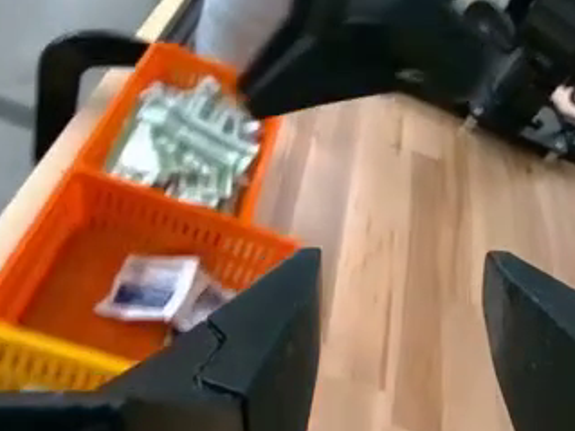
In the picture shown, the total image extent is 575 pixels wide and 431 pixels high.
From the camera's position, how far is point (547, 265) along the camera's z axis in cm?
53.4

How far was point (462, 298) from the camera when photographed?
0.476 meters

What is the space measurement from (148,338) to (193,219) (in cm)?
7.6

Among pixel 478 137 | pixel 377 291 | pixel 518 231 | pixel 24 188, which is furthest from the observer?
pixel 478 137

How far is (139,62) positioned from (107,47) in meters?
0.026

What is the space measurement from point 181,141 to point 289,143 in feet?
0.459

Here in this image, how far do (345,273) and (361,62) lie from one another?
0.213m

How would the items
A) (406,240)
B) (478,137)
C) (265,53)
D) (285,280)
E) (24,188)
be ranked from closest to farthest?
(285,280), (265,53), (24,188), (406,240), (478,137)

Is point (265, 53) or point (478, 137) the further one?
point (478, 137)

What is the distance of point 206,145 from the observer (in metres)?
0.421

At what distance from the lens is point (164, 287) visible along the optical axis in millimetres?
376

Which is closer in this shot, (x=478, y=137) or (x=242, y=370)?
(x=242, y=370)

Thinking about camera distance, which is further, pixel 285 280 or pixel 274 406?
pixel 285 280

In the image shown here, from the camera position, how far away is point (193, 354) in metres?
0.069

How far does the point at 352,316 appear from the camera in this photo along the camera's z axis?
1.419 feet

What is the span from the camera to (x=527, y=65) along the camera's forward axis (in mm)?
608

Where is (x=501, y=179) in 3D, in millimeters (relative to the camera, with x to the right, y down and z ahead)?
(229, -38, 601)

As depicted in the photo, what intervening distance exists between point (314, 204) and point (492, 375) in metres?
0.196

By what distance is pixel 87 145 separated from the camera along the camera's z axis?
378mm

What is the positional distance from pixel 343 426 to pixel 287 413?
320 millimetres

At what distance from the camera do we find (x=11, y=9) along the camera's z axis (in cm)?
176.2

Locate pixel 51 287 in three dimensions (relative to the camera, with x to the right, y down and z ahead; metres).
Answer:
(-0.139, 0.043, 0.369)

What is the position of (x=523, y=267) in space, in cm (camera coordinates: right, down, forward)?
(3.9, 0.9, 9.4)
